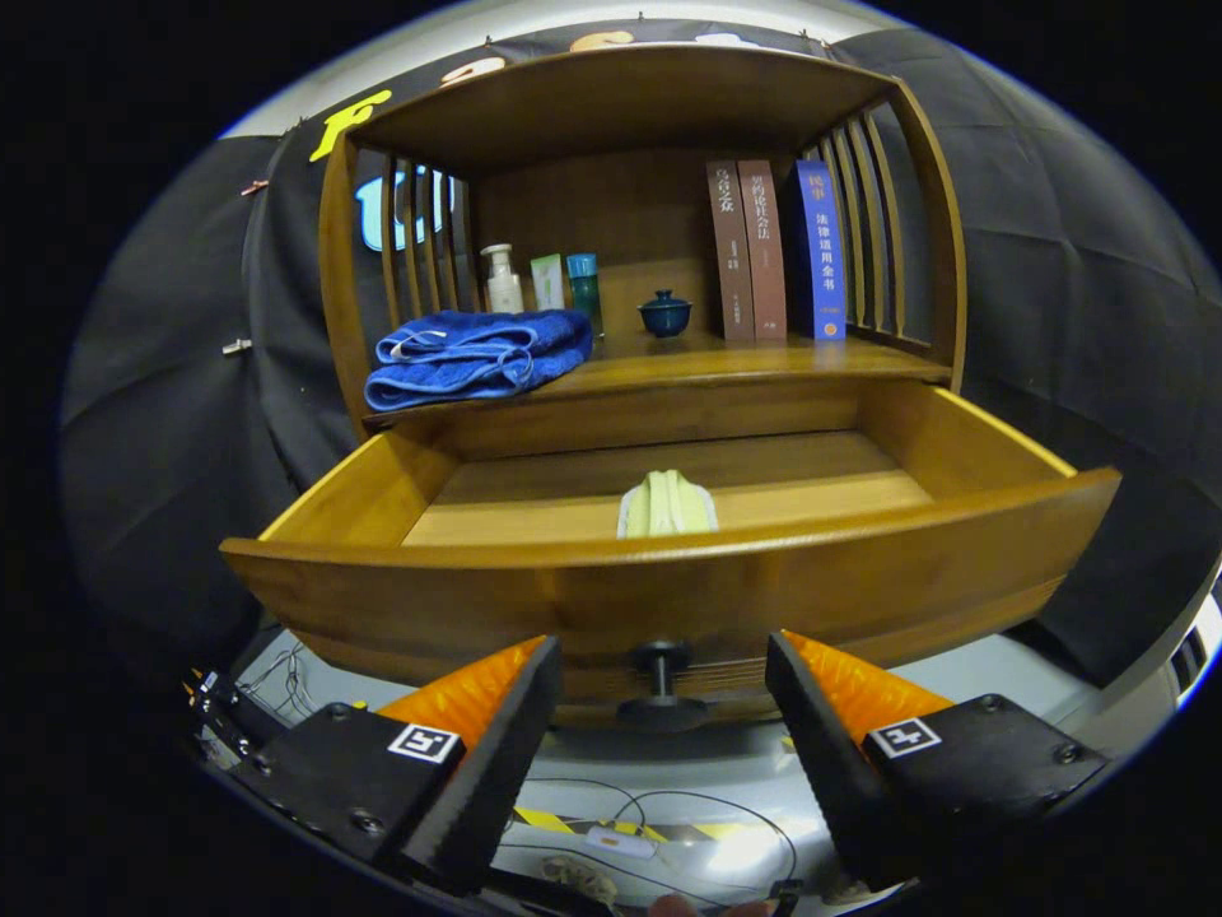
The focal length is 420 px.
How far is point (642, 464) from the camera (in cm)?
43.5
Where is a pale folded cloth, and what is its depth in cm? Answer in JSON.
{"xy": [667, 504], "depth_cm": 29.0}
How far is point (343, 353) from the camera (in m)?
0.265
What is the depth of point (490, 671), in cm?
10.7
